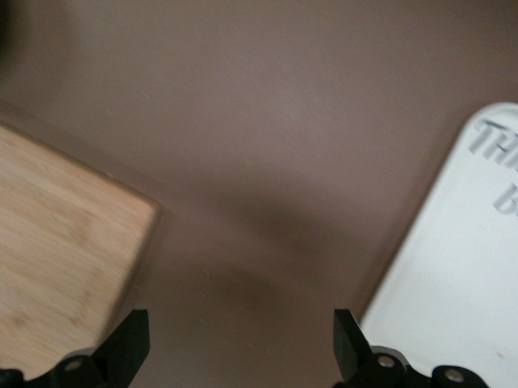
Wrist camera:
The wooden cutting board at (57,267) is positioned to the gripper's left.
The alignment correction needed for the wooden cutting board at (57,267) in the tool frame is 19.4 cm left and 2.1 cm down.
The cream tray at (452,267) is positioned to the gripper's right.
